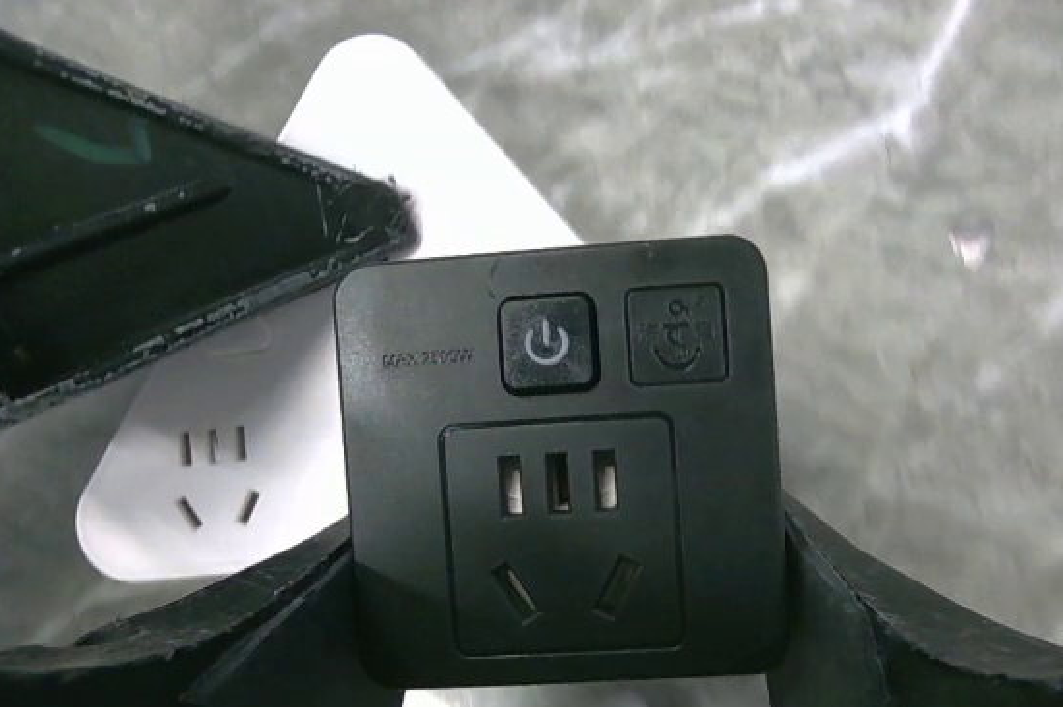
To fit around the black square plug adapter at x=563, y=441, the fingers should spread 6cm.
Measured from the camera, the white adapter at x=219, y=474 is 17cm away.
